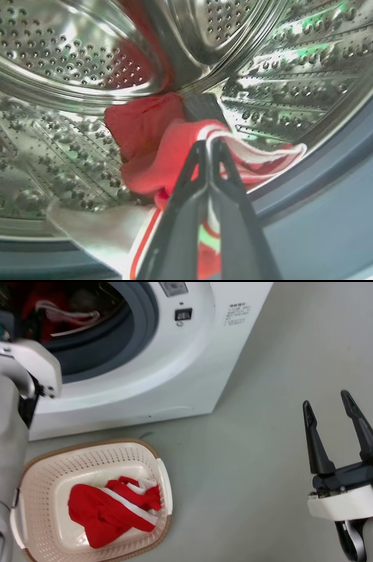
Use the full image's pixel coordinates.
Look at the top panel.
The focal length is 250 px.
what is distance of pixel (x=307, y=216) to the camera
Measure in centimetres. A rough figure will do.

18 cm

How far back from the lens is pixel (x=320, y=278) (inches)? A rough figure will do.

6 in

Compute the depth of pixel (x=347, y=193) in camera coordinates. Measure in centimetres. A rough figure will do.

17 cm

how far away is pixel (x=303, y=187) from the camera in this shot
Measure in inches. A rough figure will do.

8 in

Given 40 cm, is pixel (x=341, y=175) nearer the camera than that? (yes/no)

yes

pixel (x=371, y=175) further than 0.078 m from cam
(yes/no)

yes

